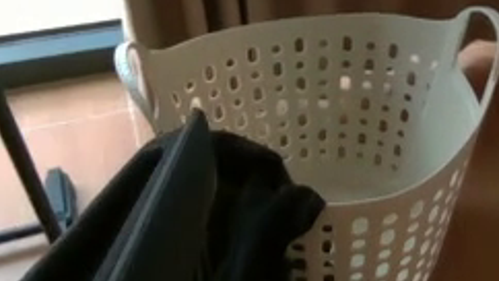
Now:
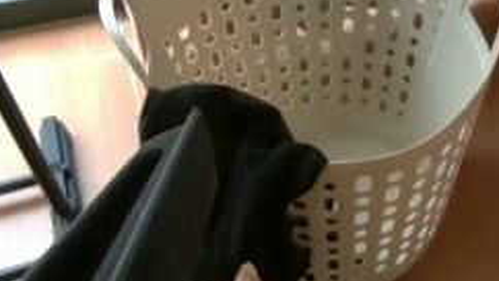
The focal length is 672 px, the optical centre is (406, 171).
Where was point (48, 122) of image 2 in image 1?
[54, 174]
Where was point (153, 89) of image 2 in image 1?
[160, 132]
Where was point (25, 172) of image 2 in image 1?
[31, 220]
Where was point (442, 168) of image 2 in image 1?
[434, 213]
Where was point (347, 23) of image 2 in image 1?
[344, 81]
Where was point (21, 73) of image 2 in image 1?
[31, 128]
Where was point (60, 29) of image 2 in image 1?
[69, 88]
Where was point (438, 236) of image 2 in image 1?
out of view
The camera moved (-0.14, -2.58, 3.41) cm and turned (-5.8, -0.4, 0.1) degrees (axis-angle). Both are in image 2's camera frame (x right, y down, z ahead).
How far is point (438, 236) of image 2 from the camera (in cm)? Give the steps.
In image 1: out of view, so can't triangulate
Depth ≈ 98.4 cm
